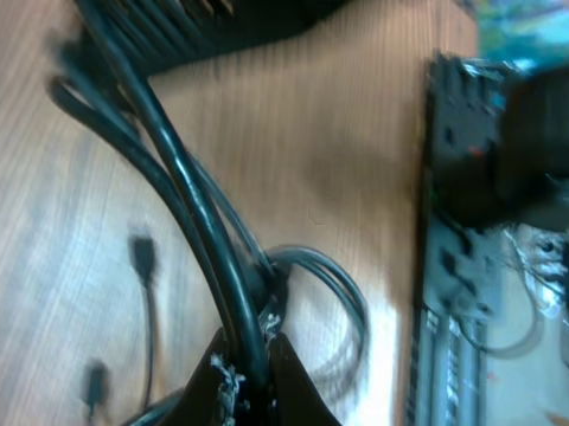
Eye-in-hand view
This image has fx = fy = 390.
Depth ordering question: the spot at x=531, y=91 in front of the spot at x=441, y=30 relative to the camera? Yes.
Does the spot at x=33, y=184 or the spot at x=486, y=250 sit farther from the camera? The spot at x=486, y=250.
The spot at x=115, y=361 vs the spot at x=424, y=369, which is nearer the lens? The spot at x=115, y=361.
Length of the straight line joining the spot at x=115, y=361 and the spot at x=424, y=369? Approximately 0.232 m.
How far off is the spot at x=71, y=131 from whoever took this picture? Approximately 0.295 m.
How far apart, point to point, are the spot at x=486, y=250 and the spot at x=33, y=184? Approximately 0.361 m.
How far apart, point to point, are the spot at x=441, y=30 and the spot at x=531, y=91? Approximately 0.218 m.
